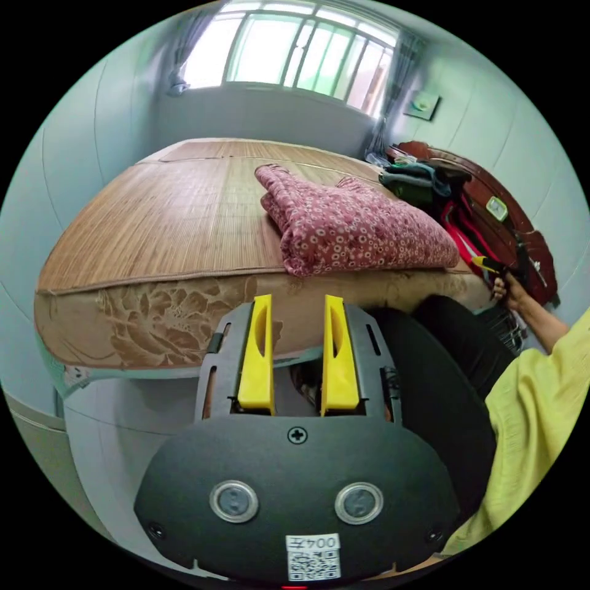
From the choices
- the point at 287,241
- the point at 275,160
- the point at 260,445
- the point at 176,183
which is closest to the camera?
the point at 260,445

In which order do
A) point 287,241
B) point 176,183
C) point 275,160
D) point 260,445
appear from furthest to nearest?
point 275,160, point 176,183, point 287,241, point 260,445

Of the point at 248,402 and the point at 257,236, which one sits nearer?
the point at 248,402

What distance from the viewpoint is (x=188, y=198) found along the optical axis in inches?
13.92

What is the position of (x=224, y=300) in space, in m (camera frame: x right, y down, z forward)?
(-0.107, 0.000, 0.244)

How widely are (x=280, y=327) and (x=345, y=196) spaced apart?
264 mm

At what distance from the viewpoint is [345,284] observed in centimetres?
30.2

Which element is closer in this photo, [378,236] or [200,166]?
[378,236]

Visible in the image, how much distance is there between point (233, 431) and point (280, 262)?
0.258 metres

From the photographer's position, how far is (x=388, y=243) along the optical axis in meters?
0.260

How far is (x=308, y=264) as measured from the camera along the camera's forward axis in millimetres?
237

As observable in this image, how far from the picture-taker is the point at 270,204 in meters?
0.316

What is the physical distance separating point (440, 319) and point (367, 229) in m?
0.274

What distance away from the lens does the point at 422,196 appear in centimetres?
74.2

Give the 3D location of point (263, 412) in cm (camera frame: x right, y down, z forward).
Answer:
(-1.3, 4.6, 6.2)

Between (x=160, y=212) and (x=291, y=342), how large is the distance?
0.425 m

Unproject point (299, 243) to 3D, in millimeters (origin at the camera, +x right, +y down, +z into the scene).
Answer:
(4, -75, 222)

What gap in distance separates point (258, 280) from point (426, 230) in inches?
14.68

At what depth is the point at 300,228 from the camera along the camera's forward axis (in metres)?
0.219

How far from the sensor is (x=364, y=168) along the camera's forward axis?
110.6 cm

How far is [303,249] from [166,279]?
206 millimetres

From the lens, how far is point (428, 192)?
72.5 cm
